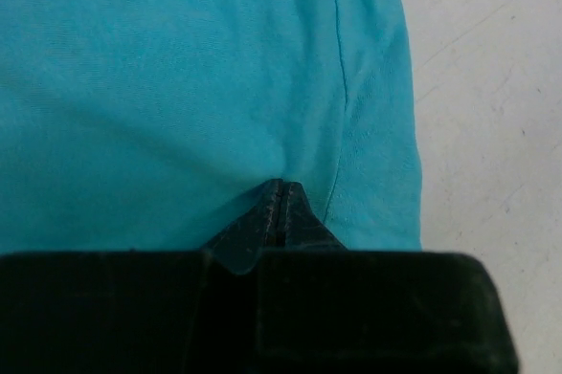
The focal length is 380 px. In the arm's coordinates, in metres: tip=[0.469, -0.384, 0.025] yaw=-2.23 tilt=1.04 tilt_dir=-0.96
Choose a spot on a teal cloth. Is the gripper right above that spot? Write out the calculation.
Teal cloth: at (192, 58)
Spot straight below the gripper: (285, 190)
Gap right in the image ≈ -0.038 m
Gap up in the image ≈ 0.046 m
Image right, in the arm's axes = (cos(yaw), sin(yaw)) = (cos(-2.23), sin(-2.23)) = (-0.612, -0.790)
Image up, in the arm's axes = (-sin(yaw), cos(yaw)) = (0.790, -0.612)
Move = gap right × image right + gap up × image up = -0.038 × (-0.612, -0.790) + 0.046 × (0.790, -0.612) = (0.060, 0.002) m
Target = tip + move = (0.469, -0.384) + (0.060, 0.002) = (0.529, -0.382) m
Distance to move = √(0.060² + 0.002²) = 0.060 m
Lined up (within 0.02 m)? 0.060 ≥ 0.02, so no
